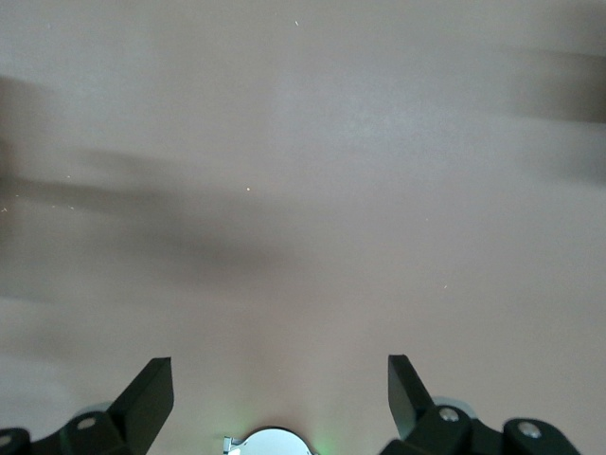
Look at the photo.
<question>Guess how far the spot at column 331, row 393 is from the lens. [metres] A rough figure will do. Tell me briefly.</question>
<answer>The spot at column 331, row 393 sits 0.71 meters from the camera.</answer>
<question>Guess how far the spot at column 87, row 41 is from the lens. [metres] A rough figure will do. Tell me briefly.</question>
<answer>The spot at column 87, row 41 sits 0.58 meters from the camera.</answer>
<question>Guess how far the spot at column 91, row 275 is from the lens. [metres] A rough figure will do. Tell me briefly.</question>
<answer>The spot at column 91, row 275 sits 0.67 meters from the camera.</answer>
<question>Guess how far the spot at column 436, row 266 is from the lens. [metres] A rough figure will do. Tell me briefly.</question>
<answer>The spot at column 436, row 266 sits 0.65 meters from the camera.</answer>
